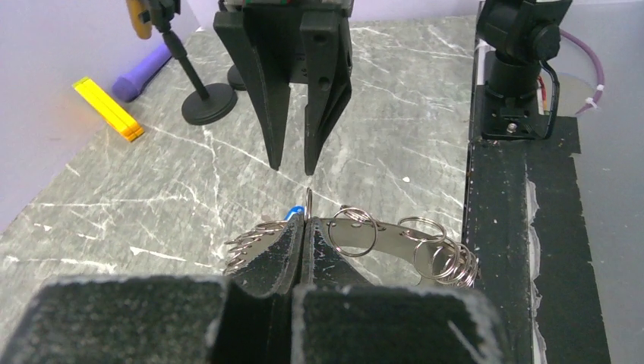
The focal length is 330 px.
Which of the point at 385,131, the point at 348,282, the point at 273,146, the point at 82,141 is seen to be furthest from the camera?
the point at 82,141

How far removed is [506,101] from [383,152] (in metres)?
0.188

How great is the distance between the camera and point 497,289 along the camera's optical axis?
0.327m

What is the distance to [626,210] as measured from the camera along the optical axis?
34.6 cm

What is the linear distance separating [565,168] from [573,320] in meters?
0.183

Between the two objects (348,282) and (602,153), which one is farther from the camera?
(602,153)

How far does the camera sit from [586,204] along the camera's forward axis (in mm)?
358

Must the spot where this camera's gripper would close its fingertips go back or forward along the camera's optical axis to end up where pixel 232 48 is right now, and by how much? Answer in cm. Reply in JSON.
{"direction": "forward", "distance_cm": 6.0}

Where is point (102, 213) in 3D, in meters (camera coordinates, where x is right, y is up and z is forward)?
(-0.350, -0.047, 0.520)

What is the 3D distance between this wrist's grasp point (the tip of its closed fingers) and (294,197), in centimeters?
30.9

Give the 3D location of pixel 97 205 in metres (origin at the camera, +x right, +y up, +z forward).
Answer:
(-0.367, -0.035, 0.534)

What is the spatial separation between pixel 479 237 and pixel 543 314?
93 mm

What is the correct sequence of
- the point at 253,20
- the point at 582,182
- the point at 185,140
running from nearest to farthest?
the point at 253,20, the point at 582,182, the point at 185,140

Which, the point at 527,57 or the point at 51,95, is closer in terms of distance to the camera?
the point at 527,57

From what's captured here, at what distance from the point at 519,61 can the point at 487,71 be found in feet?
0.363

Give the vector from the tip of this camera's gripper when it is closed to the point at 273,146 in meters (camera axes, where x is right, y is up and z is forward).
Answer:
(-0.032, 0.047, 0.109)

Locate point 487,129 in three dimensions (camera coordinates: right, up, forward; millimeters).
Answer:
(227, 75, 444)

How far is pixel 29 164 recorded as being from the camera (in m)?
0.573

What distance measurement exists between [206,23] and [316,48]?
84.3 cm

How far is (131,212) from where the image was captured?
50.7 cm

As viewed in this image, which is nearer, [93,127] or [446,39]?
[446,39]

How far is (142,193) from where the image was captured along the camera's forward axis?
0.528 meters

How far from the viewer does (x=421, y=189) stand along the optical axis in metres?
0.421

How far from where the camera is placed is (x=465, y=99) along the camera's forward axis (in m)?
0.502

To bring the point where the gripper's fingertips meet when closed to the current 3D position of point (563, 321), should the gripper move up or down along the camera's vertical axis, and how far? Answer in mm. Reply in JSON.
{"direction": "down", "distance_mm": 108}

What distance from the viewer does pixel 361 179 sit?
0.452 m

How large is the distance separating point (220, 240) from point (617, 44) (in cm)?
66.5
